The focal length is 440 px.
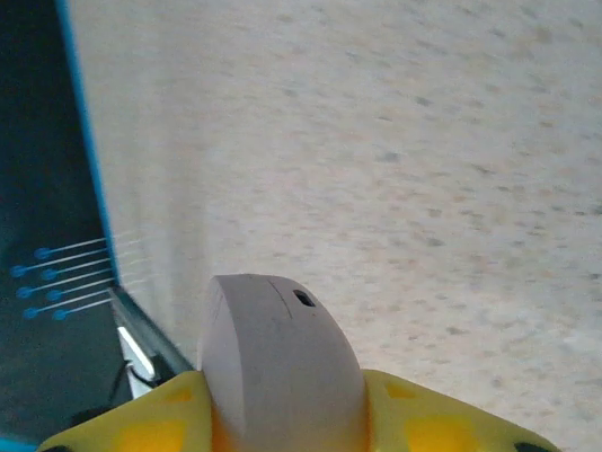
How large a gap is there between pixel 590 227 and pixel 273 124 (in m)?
0.162

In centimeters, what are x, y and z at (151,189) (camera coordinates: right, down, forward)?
(-15.0, -3.6, 43.9)

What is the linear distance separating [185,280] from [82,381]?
0.480 metres

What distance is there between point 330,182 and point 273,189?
2.09 inches

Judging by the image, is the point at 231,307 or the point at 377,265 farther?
the point at 377,265

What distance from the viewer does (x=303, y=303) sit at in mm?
98

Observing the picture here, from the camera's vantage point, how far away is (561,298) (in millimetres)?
141

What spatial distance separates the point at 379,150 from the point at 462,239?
0.051 meters

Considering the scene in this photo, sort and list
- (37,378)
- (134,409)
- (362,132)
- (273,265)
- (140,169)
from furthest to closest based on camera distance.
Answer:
(37,378), (140,169), (273,265), (362,132), (134,409)

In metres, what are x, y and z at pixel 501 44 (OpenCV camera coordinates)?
(0.061, -0.056, 0.138)

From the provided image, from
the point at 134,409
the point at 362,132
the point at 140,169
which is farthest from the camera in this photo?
the point at 140,169

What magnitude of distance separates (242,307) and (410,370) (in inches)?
5.52

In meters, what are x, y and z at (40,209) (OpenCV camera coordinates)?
(-0.396, -0.026, 0.651)

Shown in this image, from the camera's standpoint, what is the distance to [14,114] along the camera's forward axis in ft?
1.980

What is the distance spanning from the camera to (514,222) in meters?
0.148

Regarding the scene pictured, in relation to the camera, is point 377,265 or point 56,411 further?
point 56,411

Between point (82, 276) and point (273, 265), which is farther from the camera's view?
point (82, 276)

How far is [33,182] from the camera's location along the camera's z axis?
0.638 meters

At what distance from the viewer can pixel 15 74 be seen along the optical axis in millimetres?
594

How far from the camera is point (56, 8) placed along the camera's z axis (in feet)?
1.988

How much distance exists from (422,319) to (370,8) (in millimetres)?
128

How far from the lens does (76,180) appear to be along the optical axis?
26.49 inches

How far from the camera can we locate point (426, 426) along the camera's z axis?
0.070 m
